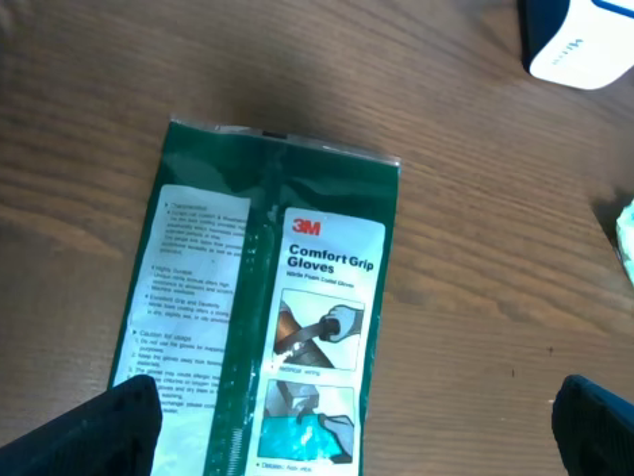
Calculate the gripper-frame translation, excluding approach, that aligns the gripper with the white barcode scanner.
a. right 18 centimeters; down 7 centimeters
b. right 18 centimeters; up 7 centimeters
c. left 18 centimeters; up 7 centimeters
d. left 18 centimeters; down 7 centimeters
b.

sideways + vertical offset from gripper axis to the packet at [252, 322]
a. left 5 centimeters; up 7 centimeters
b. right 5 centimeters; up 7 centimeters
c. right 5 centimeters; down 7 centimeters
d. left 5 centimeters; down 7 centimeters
d.

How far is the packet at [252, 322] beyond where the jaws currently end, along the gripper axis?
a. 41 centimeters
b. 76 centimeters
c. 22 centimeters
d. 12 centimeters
d.

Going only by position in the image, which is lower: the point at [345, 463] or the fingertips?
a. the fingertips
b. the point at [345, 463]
b.

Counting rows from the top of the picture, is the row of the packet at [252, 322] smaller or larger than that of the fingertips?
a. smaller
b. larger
a.

